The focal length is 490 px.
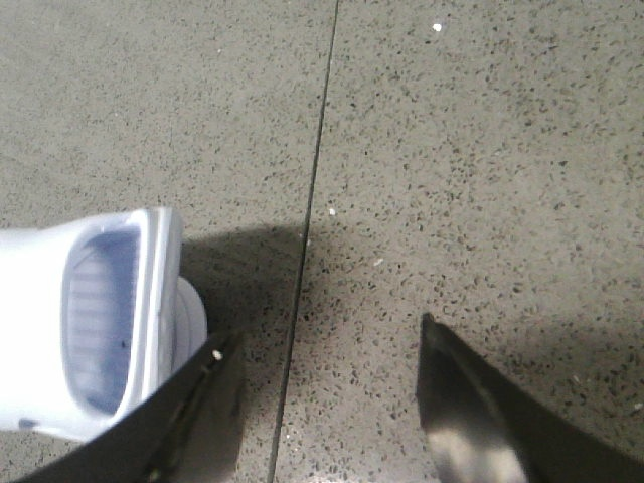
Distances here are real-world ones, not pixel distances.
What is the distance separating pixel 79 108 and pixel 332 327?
1.086ft

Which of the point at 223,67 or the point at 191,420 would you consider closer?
the point at 191,420

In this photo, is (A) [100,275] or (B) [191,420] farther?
(A) [100,275]

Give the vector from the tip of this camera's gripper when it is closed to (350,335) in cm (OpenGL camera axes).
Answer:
(1.1, -1.6, -10.9)

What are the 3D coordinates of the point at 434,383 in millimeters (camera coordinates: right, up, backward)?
(24, -32, -102)

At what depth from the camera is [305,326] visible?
0.239 metres

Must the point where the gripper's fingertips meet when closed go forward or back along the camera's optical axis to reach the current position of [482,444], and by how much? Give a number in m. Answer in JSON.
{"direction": "back", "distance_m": 0.041}

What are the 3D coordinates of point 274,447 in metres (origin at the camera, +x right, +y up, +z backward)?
(-0.020, -0.098, -0.225)

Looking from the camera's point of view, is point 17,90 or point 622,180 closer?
point 622,180

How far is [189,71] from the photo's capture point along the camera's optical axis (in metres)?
0.370

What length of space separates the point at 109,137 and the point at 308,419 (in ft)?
0.926

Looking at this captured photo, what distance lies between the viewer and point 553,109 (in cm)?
21.7

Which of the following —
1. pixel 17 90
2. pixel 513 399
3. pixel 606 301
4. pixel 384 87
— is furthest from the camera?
pixel 17 90

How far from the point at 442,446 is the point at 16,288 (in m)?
0.177

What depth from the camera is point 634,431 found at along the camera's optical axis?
0.163m

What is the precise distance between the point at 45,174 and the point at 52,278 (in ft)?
0.887

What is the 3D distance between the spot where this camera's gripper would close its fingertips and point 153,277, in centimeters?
9.2

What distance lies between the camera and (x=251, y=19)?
355 millimetres

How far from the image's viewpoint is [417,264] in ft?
0.730

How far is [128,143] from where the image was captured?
1.232 ft

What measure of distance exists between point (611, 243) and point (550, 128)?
0.187ft

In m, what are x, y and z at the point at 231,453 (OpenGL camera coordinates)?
(-0.018, -0.047, -0.105)

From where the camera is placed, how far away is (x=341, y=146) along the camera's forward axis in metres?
0.270

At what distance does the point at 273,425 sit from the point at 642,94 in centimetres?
21.1

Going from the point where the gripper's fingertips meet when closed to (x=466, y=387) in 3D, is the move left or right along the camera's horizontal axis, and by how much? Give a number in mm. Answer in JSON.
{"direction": "right", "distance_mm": 22}

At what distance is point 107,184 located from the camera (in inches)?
14.55

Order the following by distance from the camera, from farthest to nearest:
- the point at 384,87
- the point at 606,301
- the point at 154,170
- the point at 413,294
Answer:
the point at 154,170 → the point at 384,87 → the point at 413,294 → the point at 606,301
